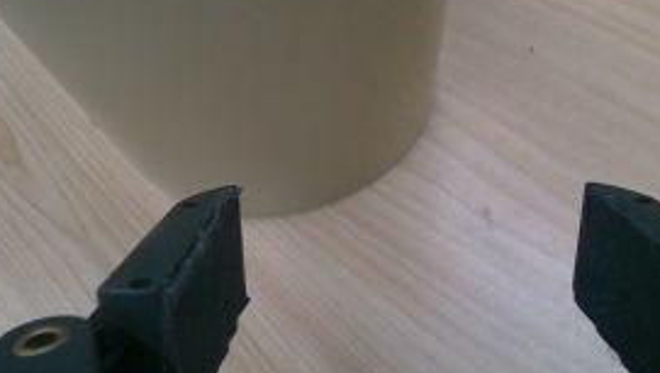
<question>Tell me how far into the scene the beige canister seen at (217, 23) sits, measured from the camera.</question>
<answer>Roughly 12 centimetres.</answer>
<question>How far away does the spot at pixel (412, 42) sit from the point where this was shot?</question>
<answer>Depth: 15 centimetres.</answer>
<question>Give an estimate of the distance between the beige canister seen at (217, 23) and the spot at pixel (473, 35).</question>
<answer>approx 15 centimetres</answer>
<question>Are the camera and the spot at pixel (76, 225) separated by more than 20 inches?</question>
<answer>No.</answer>
